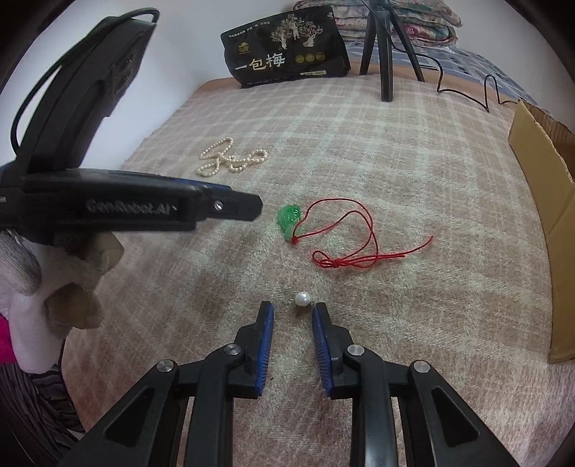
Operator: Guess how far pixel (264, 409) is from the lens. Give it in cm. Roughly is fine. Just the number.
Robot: 10
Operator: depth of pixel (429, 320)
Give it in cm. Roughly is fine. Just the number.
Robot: 10
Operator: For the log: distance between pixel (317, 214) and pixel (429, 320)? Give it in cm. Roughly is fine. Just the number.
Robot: 10
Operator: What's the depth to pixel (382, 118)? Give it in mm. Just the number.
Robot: 197
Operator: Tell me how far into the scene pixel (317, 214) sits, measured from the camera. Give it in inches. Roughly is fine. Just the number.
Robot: 6
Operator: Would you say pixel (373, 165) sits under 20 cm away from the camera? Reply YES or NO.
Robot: YES.
